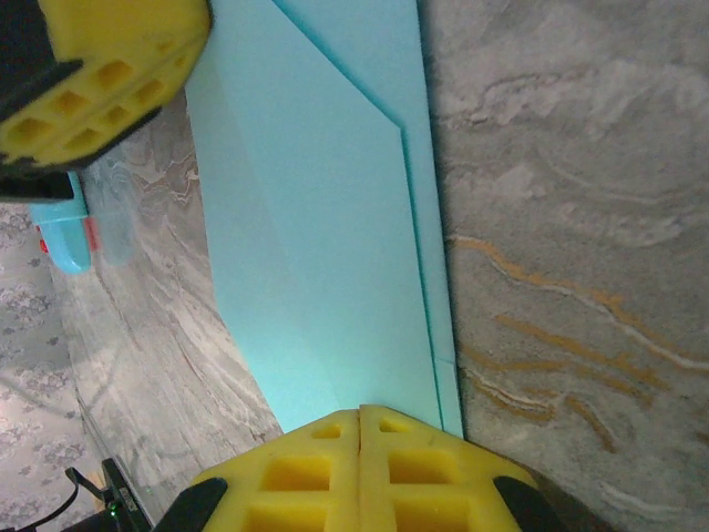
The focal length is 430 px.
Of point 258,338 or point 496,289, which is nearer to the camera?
point 496,289

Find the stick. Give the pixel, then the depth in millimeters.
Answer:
(62, 239), 282 millimeters

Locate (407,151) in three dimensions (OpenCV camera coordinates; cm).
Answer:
(0.8, -1.9, 7.2)

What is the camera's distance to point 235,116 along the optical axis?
11.2 cm

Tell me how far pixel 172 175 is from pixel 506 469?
14.6 cm

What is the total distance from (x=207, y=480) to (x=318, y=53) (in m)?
0.076

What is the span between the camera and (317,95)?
85 mm

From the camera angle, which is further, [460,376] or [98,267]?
[98,267]

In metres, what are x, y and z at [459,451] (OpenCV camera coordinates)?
(0.017, 0.031, 0.071)

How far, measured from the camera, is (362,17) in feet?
0.238

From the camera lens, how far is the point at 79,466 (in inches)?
25.61

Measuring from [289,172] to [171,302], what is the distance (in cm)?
12.2

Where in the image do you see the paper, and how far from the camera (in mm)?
(321, 222), 92 mm

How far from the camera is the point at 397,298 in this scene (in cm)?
7.9

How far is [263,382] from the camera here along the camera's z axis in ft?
0.437

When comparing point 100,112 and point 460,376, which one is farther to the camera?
point 100,112

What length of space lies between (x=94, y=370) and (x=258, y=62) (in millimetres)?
436

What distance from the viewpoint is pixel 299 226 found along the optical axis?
3.88 inches

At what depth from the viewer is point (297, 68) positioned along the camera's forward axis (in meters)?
0.088
